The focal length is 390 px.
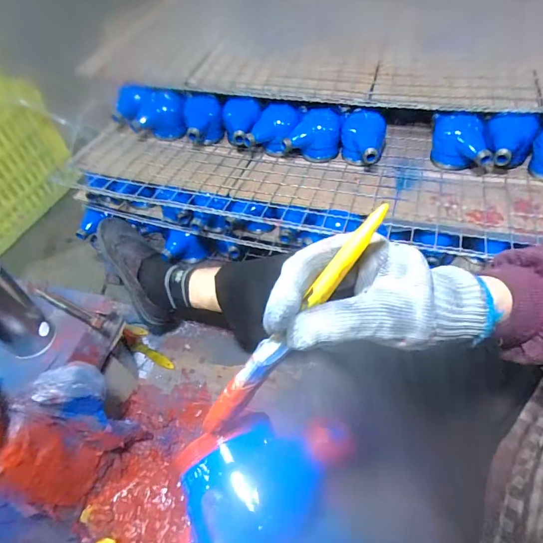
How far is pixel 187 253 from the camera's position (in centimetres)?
81.8

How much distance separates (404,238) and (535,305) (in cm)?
36.0

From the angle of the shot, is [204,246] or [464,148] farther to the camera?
[204,246]

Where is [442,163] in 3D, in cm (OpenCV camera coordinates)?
(31.0, -19.6, 69.9)

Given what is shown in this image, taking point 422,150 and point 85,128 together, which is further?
point 85,128

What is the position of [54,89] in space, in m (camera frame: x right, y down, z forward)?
(-0.691, -0.578, 1.224)

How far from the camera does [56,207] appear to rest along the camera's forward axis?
1.120 metres

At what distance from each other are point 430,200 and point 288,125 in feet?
0.980

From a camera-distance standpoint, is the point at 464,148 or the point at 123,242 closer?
the point at 464,148

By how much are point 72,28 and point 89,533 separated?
1159 mm

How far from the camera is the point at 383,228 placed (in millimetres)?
639

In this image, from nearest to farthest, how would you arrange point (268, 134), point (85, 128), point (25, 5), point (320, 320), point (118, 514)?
point (320, 320) → point (118, 514) → point (268, 134) → point (25, 5) → point (85, 128)

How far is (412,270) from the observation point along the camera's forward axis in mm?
236

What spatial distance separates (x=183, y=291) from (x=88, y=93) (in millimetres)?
902

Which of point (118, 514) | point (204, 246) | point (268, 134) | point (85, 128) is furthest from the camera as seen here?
point (85, 128)

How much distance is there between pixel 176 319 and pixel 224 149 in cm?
38.6

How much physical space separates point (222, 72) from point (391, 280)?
0.726 meters

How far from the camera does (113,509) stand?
61.3 centimetres

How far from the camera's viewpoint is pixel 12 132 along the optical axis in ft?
3.312

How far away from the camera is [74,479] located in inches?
22.50

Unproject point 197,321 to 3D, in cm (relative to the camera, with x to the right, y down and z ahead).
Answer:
(-16.5, 11.3, 86.5)

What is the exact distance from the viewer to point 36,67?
113.4cm

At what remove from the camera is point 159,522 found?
0.613m
